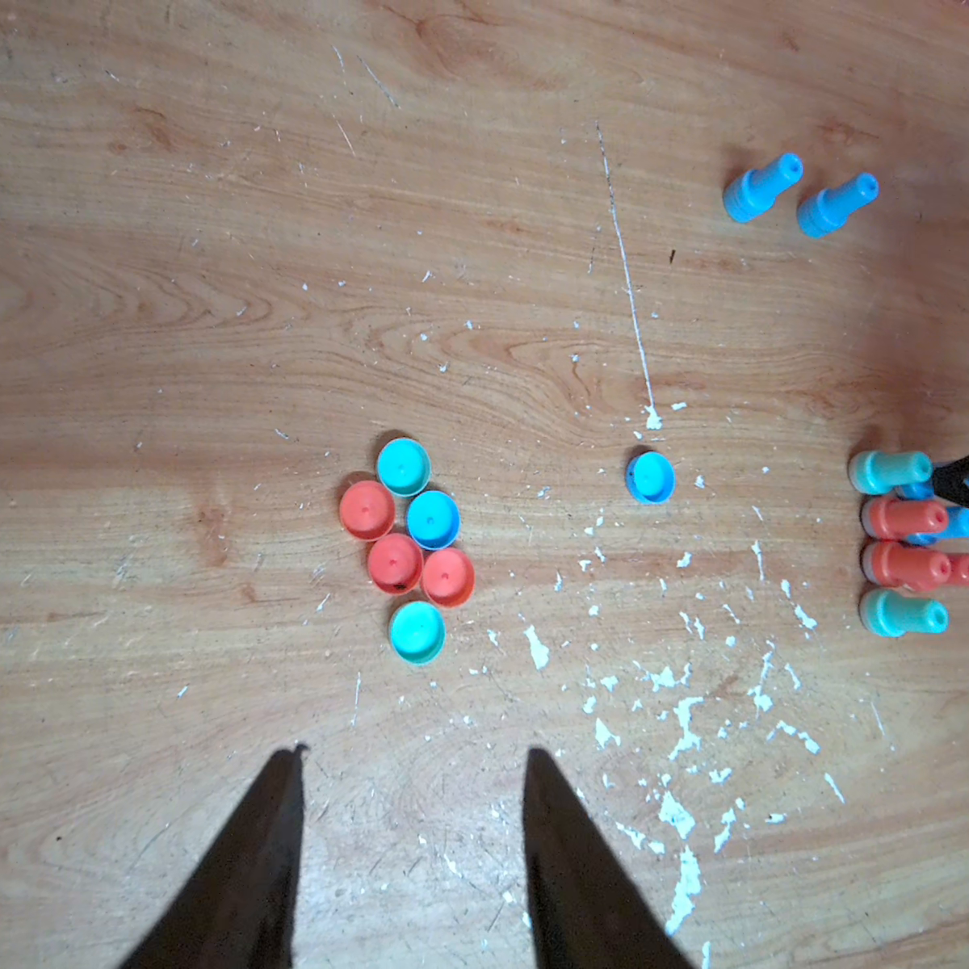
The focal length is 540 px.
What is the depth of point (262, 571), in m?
0.24
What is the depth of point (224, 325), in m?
0.26
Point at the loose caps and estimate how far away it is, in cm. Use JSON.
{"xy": [407, 545], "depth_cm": 25.9}
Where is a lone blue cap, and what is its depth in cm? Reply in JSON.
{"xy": [650, 476], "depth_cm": 30.3}
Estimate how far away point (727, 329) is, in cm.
33.7
